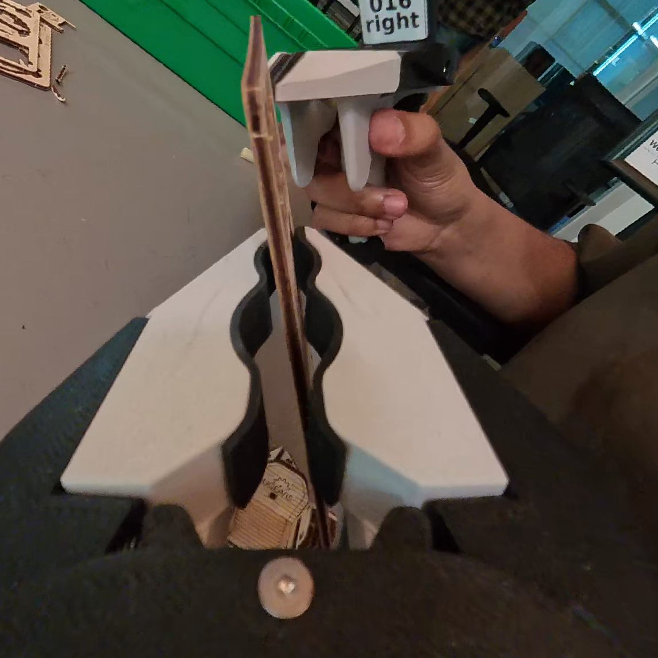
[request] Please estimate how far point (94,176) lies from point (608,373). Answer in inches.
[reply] roughly 12.8in
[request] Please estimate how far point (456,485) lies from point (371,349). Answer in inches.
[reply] roughly 1.1in
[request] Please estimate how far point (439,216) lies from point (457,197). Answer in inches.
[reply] roughly 0.6in
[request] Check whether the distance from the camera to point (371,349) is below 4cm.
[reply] no
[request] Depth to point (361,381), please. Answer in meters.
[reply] roughly 0.083m
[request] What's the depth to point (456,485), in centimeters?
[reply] roughly 6.9cm
